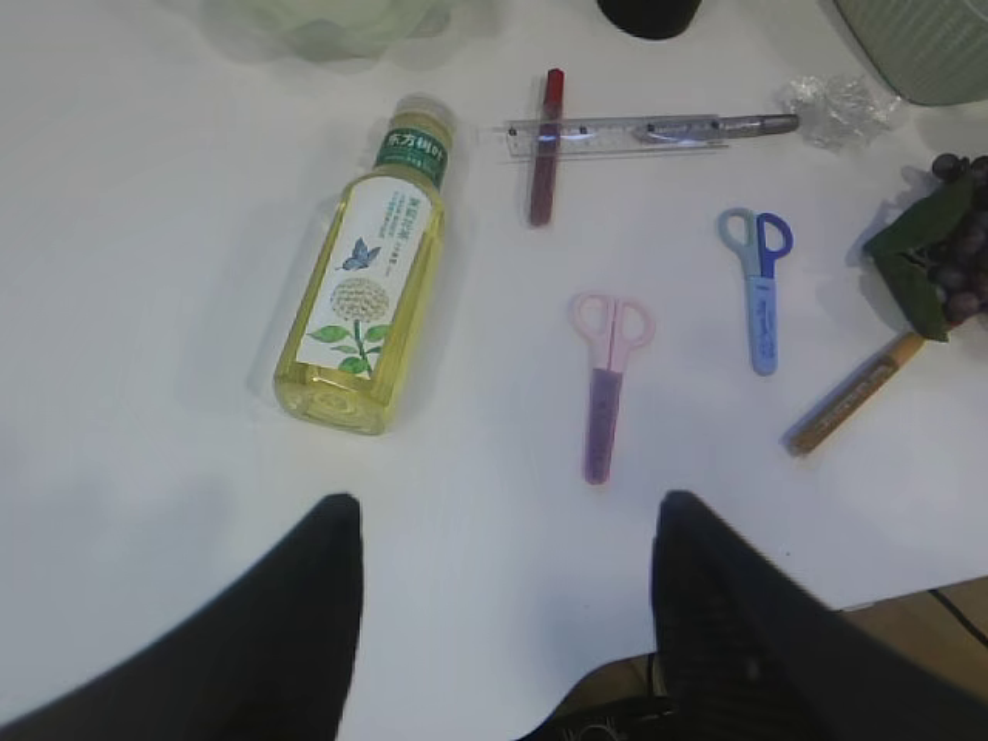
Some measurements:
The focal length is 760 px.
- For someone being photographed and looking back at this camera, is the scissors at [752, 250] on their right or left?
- left
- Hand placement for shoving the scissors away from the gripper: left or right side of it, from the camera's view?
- left
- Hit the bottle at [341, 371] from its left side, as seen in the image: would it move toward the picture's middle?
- yes
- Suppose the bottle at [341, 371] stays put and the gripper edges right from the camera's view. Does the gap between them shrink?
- no
